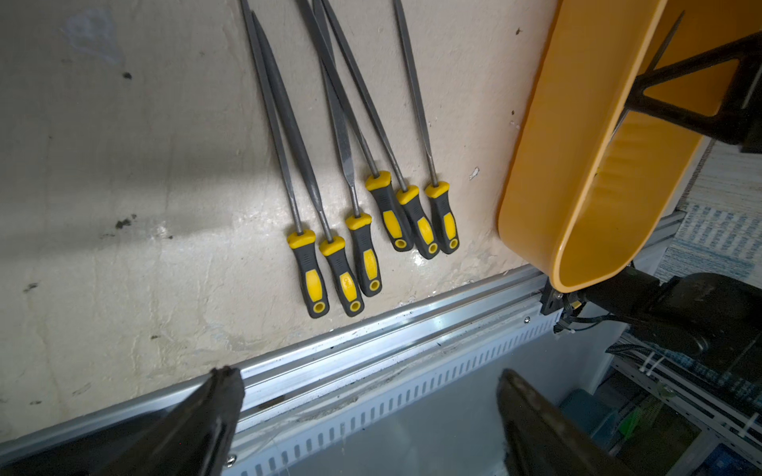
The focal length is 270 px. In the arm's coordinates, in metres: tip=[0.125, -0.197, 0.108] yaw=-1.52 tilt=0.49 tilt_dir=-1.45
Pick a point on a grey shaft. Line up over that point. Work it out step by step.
Grey shaft: at (276, 141)
Spot straight below the gripper: (305, 266)
Error right in the image ≈ -0.006 m
Error up in the image ≈ 0.068 m
Image right, in the arm's axes = (cos(yaw), sin(yaw)) = (cos(-1.52), sin(-1.52)) = (0.051, -0.999)
Image up, in the arm's axes = (-sin(yaw), cos(yaw)) = (0.999, 0.051)
Move = error right · image right + error up · image up = -0.006 · (0.051, -0.999) + 0.068 · (0.999, 0.051) = (0.068, 0.009) m
New position = tip + move = (0.125, -0.197) + (0.068, 0.009) = (0.193, -0.188) m
Length of the move = √(0.068² + 0.009²) = 0.069 m
Lined up already (within 0.02 m)? 0.069 ≥ 0.02, so no
